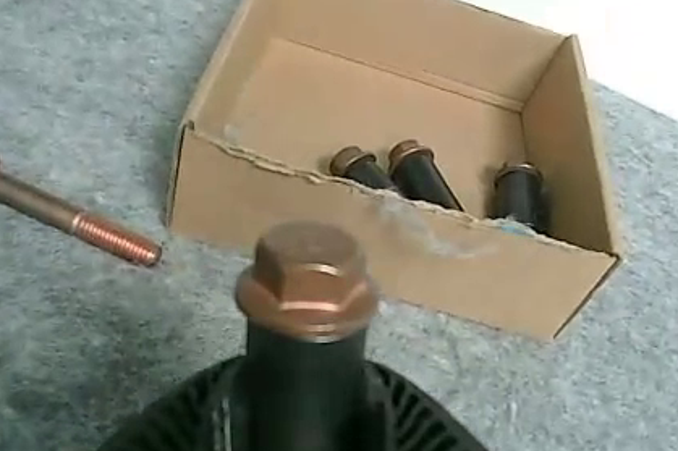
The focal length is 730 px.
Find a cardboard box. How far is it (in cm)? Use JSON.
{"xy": [337, 57], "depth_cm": 37.1}
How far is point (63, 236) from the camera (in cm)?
24.7
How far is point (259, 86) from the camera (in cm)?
33.5
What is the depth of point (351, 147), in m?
0.292
